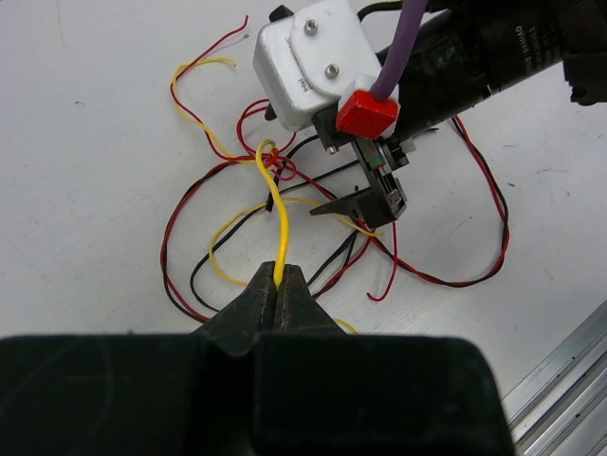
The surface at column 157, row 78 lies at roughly 43 centimeters from the camera.
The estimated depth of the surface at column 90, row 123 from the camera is 41 centimeters.
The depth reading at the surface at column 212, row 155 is 41 centimeters.
